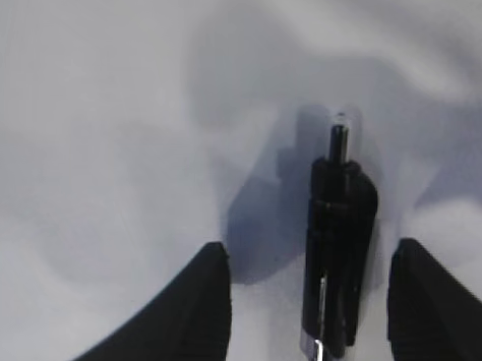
What distance is the pen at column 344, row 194 from the robot's fingertips? Round it. Answer in a sentence.

Right now, the pen is 2 centimeters from the gripper tips.

